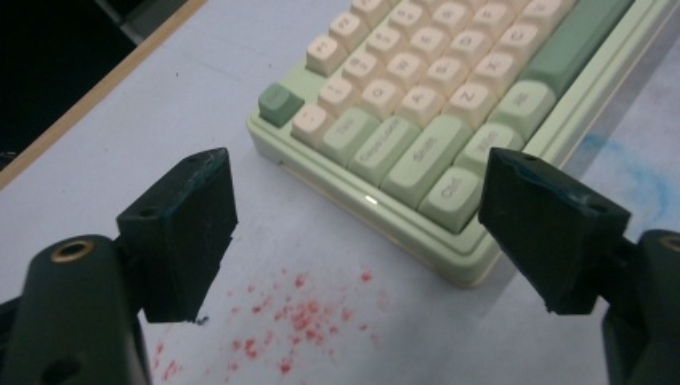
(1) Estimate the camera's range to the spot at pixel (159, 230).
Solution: approx. 7.0 cm
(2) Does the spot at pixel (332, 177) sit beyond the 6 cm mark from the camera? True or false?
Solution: true
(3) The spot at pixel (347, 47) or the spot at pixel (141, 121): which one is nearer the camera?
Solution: the spot at pixel (347, 47)
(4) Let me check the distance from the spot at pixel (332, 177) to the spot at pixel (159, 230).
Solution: approx. 9.3 cm
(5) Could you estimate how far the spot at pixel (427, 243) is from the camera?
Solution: approx. 12.9 cm
